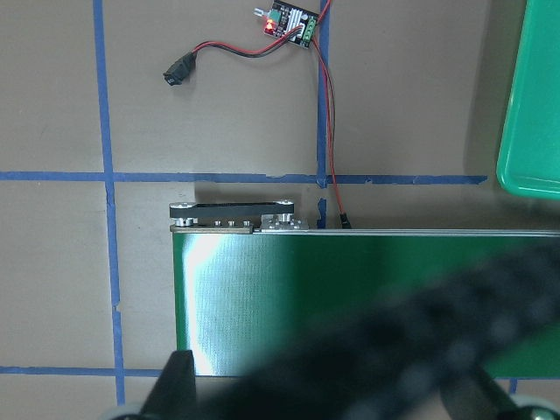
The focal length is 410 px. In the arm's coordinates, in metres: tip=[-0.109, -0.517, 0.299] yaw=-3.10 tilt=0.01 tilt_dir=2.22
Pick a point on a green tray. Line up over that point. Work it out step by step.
Green tray: at (528, 171)
Spot straight below the gripper: (295, 242)
Offset right in the picture ≈ 0.261 m
Offset up in the picture ≈ 0.063 m
Picture right, in the arm's axes = (cos(yaw), sin(yaw)) = (cos(-3.10), sin(-3.10)) = (-0.999, -0.042)
Picture up, in the arm's axes = (-sin(yaw), cos(yaw)) = (0.042, -0.999)
Move = offset right × picture right + offset up × picture up = 0.261 × (-0.999, -0.042) + 0.063 × (0.042, -0.999) = (-0.258, -0.074) m
New position = tip + move = (-0.109, -0.517) + (-0.258, -0.074) = (-0.367, -0.591) m
Length of the move = √((-0.258)² + (-0.074)²) = 0.268 m
Lined up to begin with (within 0.02 m)? 0.268 ≥ 0.02, so no
